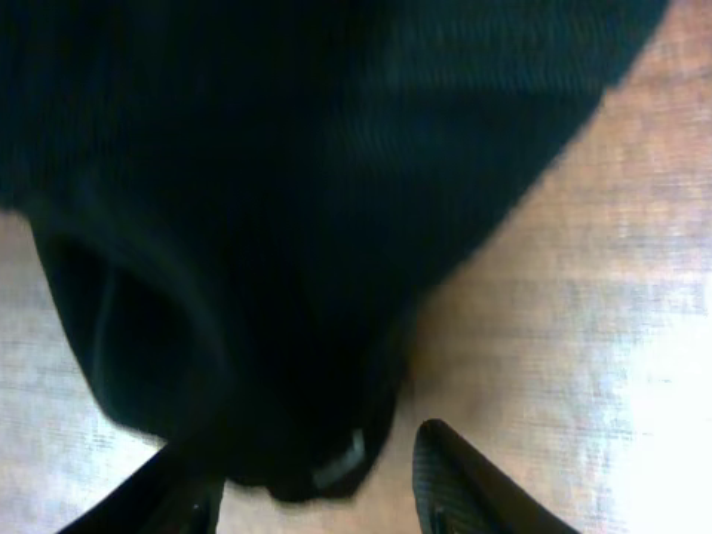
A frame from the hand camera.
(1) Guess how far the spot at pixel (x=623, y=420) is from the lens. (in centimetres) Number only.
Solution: 9.5
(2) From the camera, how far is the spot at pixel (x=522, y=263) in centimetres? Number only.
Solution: 9.3
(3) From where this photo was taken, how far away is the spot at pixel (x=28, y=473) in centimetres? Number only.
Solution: 14.4
